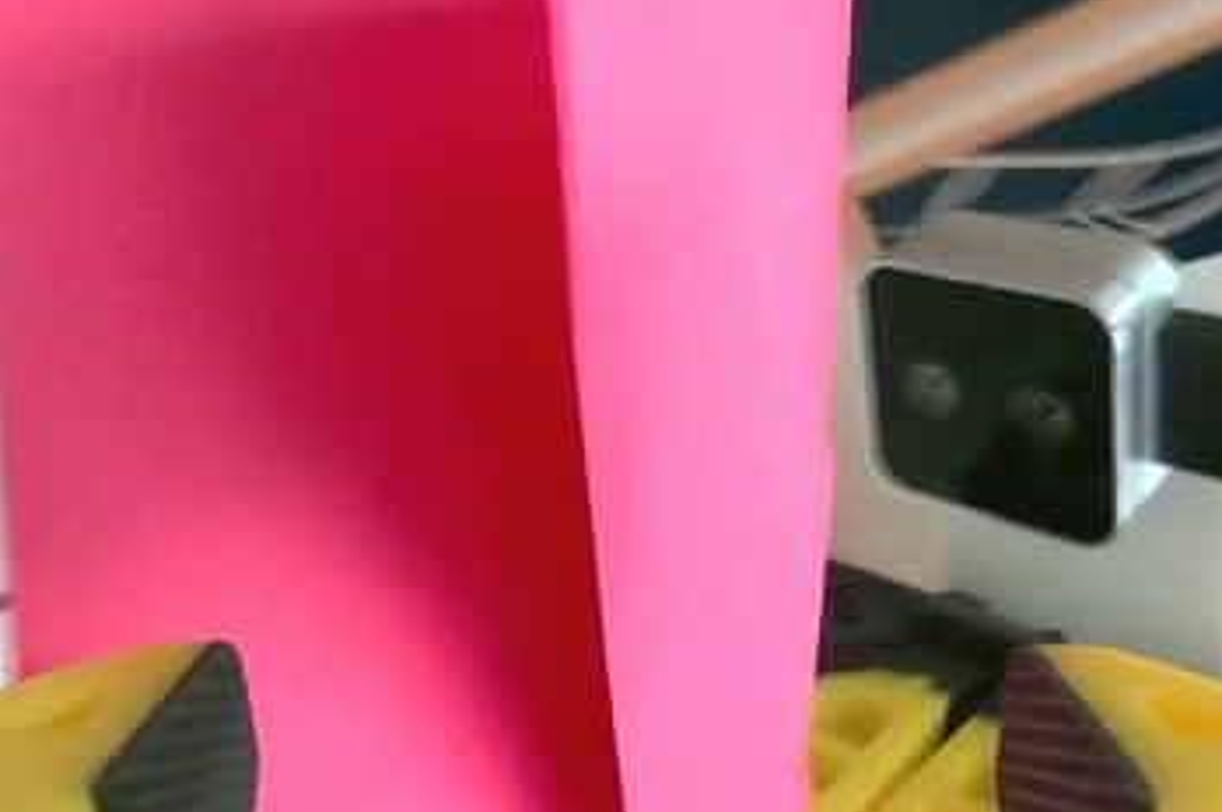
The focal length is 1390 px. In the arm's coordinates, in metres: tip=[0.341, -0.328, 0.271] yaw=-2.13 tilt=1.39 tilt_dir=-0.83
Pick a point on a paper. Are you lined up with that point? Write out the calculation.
Paper: at (428, 421)
Where the gripper would land if lowered straight down: left of the image
Gap right in the image ≈ -0.005 m, after correcting for the viewing angle (in raw pixels, the point is right of the landing spot)
Gap up in the image ≈ 0.029 m
Image right, in the arm's axes = (cos(yaw), sin(yaw)) = (cos(-2.13), sin(-2.13)) = (-0.531, -0.848)
Image up, in the arm's axes = (-sin(yaw), cos(yaw)) = (0.848, -0.531)
Move = gap right * image right + gap up * image up = -0.005 * (-0.531, -0.848) + 0.029 * (0.848, -0.531) = (0.027, -0.011) m
Goal = tip + move = (0.341, -0.328) + (0.027, -0.011) = (0.368, -0.339) m
Length of the move = sqrt(0.027^2 + (-0.011)^2) = 0.029 m
Lined up (within 0.02 m)? 0.029 >= 0.02, so no
